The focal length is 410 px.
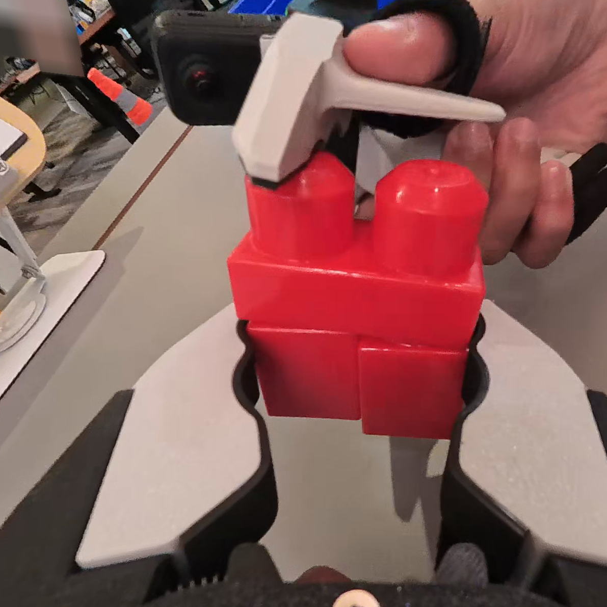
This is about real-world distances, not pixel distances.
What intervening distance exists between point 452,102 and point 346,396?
8.3 centimetres

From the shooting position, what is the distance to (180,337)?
0.361 m

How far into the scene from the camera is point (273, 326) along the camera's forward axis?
114 millimetres

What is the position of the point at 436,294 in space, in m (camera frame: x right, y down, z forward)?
(0.033, -0.002, 0.097)

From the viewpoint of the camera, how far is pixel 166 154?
2.244ft

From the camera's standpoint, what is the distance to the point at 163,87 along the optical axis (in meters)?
0.206

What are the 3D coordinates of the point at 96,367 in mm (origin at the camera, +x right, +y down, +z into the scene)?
(-183, 61, 403)

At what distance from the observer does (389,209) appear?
94 mm

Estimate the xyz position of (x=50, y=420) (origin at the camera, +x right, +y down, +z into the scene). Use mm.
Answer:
(-216, 105, 390)

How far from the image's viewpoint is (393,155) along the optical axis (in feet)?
0.562

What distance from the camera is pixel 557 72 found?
0.516 feet

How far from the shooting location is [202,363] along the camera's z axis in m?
0.101

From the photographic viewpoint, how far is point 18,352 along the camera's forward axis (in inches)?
19.92

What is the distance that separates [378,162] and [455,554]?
147 mm
